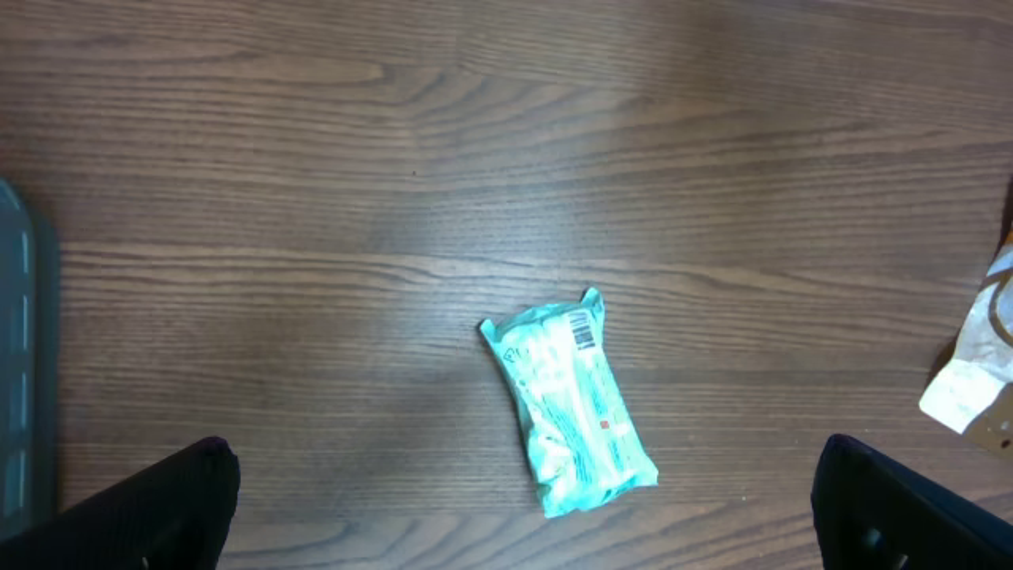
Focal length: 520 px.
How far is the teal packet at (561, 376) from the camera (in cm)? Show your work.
Actual size ≈ 12.4 cm
Opposite edges: (539, 308), (602, 503)
Size in the image = sqrt((602 - 539)^2 + (503 - 308)^2) = 205 px
Distance from the camera = focal length * actual size / size in the image = 520 * 12.4 / 205 = 31.5 cm
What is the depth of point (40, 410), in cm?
27.3
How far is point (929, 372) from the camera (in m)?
0.39
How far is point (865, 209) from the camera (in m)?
0.39
